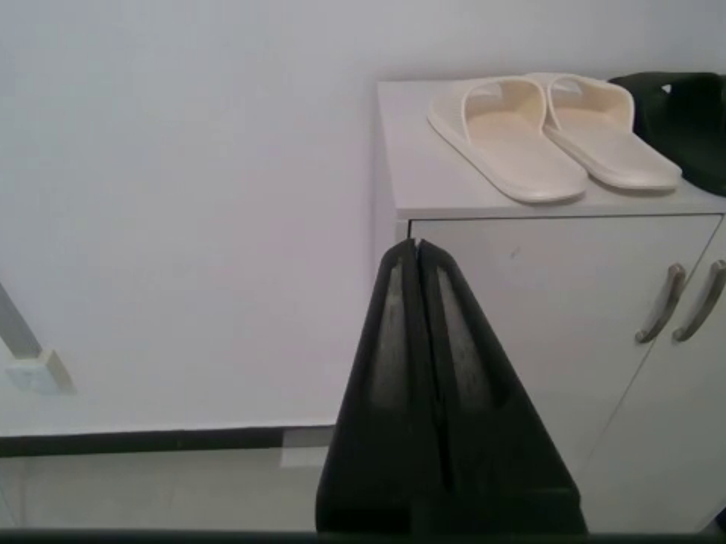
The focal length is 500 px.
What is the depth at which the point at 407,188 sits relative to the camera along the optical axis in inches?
11.85

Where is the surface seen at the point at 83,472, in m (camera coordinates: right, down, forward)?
(-0.457, 0.328, 0.795)

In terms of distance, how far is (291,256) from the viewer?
0.59 meters

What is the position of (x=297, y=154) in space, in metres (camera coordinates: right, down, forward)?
(-0.070, -0.123, 0.516)

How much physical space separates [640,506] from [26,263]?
2.619ft

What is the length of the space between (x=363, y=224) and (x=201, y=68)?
229 millimetres

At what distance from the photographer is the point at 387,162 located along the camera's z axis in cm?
33.1

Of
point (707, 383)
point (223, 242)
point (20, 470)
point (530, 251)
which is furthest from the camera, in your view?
point (20, 470)

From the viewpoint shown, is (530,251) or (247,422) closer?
(530,251)

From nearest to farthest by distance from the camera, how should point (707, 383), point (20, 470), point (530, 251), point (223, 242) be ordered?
1. point (530, 251)
2. point (707, 383)
3. point (223, 242)
4. point (20, 470)

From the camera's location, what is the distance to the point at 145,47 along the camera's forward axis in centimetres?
44.5

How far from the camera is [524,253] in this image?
1.020ft

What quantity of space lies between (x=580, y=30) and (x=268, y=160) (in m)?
0.33

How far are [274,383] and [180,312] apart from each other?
0.607 feet

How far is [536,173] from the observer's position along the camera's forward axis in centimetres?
29.9

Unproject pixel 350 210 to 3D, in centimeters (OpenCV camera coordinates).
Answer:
(-1.6, -6.9, 55.7)

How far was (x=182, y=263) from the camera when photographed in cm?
59.1

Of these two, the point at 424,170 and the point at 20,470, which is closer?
the point at 424,170

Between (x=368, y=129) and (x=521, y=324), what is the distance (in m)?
0.26

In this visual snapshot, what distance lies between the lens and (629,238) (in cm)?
31.2

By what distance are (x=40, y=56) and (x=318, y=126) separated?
0.839 feet

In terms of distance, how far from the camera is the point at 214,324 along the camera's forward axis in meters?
0.66

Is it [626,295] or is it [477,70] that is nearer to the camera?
[626,295]
